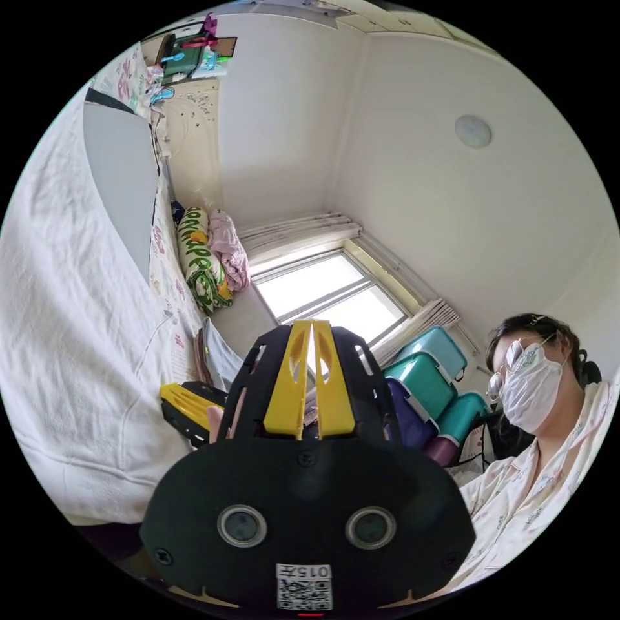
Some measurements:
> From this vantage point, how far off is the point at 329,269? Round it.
Roughly 311 cm.
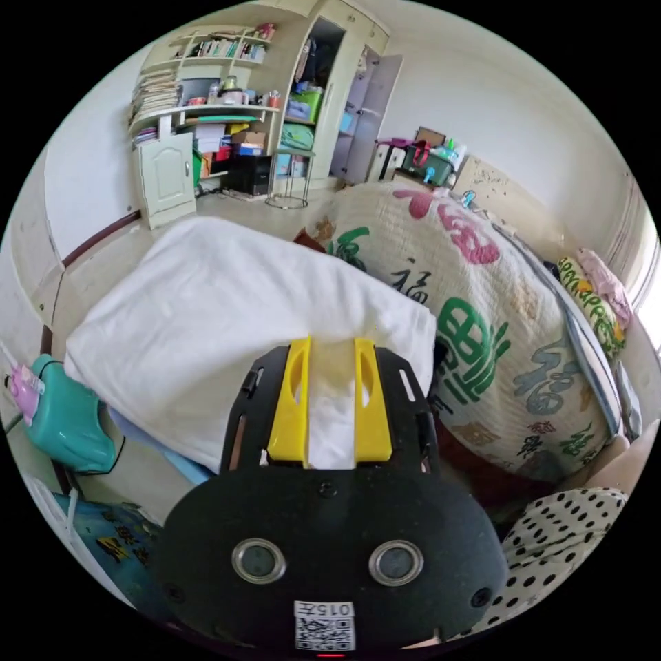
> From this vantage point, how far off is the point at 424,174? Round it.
Roughly 177 cm.
